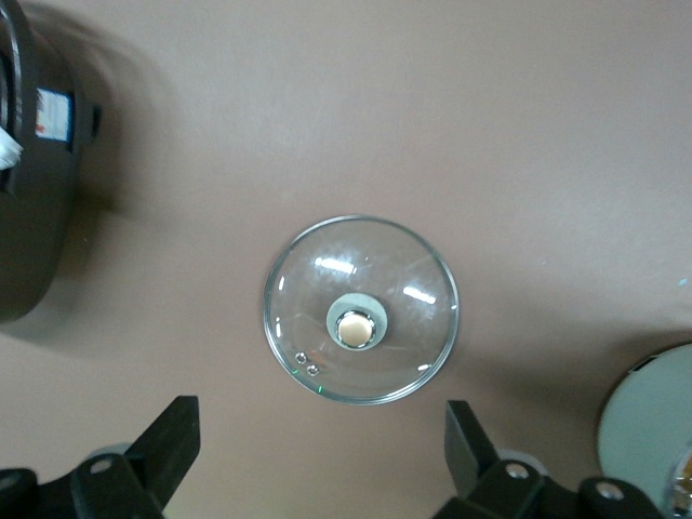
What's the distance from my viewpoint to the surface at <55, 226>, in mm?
The depth is 465 mm.

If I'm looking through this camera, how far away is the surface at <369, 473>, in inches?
The depth is 22.0 in.

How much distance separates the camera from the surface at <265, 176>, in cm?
The surface at <265, 176> sits about 50.1 cm away.

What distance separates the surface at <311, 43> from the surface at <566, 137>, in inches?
12.0 in

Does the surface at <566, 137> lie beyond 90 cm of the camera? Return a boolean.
false

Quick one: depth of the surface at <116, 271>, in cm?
53.8 cm or so.

